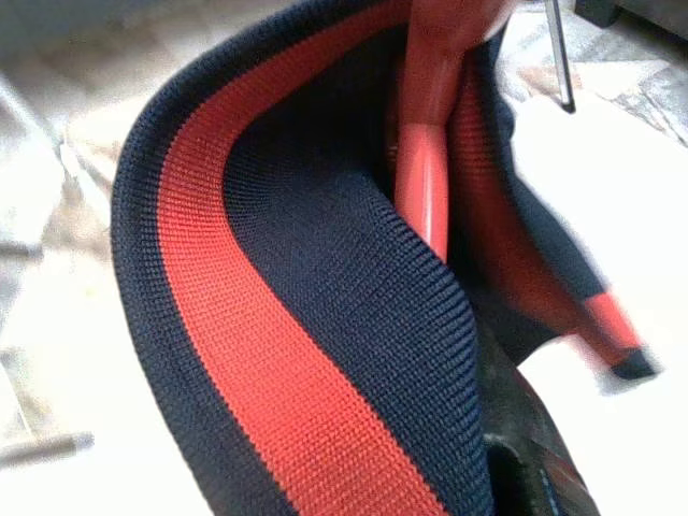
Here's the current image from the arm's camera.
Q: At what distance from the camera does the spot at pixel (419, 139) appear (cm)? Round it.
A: About 8 cm
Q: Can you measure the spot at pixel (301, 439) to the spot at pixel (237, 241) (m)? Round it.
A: About 0.03 m
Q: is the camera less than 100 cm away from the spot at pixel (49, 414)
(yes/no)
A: Yes
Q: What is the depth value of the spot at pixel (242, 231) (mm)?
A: About 77 mm
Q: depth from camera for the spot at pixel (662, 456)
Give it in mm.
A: About 691 mm
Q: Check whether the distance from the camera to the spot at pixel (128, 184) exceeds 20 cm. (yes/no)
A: No
